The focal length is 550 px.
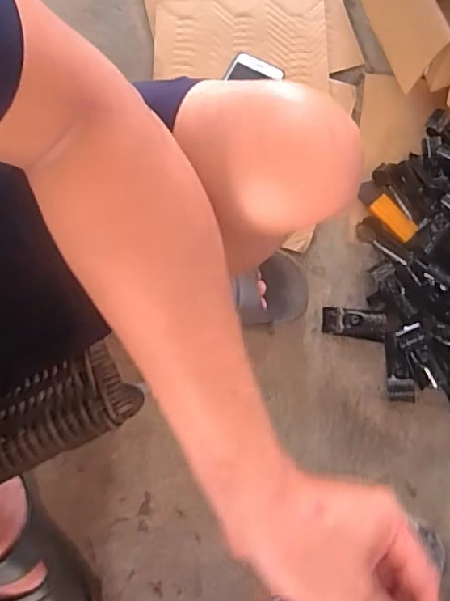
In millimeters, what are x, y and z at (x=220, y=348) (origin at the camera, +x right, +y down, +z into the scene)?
(0, 23, 329)

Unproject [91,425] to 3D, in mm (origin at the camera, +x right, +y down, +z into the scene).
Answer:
(-116, 104, 559)

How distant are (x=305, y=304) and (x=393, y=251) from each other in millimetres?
138

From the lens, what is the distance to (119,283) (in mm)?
318

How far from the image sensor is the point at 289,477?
13.16 inches

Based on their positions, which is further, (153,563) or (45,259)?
(153,563)

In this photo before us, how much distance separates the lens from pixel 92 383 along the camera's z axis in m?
0.563

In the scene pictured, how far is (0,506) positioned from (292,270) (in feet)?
1.330

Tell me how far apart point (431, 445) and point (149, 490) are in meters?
0.347

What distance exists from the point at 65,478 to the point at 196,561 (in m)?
0.188

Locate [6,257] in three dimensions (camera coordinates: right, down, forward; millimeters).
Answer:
(-166, -40, 452)

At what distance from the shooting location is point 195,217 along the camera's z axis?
319mm

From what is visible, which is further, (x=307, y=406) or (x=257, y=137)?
(x=307, y=406)

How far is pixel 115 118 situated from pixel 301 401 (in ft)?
1.609

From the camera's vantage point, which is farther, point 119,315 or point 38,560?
point 38,560

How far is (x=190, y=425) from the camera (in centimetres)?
33.4

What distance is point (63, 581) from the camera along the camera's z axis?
0.715m

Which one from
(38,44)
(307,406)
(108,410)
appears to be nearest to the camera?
(38,44)

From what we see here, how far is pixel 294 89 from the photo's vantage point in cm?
33.7

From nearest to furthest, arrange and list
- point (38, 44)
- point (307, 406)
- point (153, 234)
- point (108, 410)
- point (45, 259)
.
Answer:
point (38, 44), point (153, 234), point (45, 259), point (108, 410), point (307, 406)

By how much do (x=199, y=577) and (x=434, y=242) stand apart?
483 mm

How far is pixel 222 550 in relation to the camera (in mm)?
729

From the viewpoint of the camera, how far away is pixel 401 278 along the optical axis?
70.1 cm
